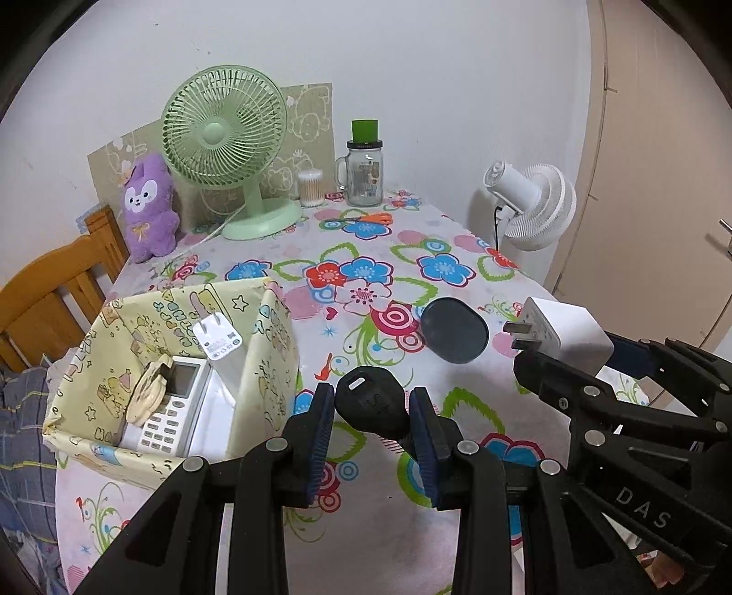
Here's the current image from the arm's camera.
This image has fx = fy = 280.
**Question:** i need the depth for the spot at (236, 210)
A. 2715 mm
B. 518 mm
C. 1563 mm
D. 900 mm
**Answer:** B. 518 mm

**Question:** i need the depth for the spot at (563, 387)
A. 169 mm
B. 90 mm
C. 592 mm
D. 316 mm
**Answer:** B. 90 mm

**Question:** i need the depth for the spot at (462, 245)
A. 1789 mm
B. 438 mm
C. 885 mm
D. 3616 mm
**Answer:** B. 438 mm

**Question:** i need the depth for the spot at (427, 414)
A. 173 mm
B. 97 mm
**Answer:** B. 97 mm

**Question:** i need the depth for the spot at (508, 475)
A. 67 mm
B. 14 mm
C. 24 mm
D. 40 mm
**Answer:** A. 67 mm

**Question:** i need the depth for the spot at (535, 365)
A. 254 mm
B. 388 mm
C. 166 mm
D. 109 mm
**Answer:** D. 109 mm

